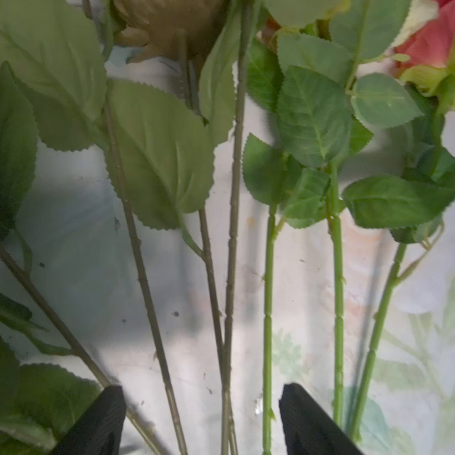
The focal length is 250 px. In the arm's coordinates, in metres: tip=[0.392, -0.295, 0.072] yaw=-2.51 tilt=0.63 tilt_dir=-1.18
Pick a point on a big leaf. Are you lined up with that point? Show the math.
Big leaf: pixel (314, 116)
Going straight down, the gripper lands at: (186, 349)
Gap right in the picture ≈ 0.071 m
Gap up in the picture ≈ 0.126 m
Picture right, in the arm's axes = (cos(yaw), sin(yaw)) = (cos(-2.51), sin(-2.51)) = (-0.807, -0.590)
Picture up, in the arm's axes = (-sin(yaw), cos(yaw)) = (0.590, -0.807)
Move = gap right × picture right + gap up × picture up = 0.071 × (-0.807, -0.590) + 0.126 × (0.590, -0.807) = (0.017, -0.144) m
New position = tip + move = (0.392, -0.295) + (0.017, -0.144) = (0.409, -0.439) m
Distance to move = √(0.017² + (-0.144)²) = 0.145 m
Lined up (within 0.02 m)? 0.145 ≥ 0.02, so no
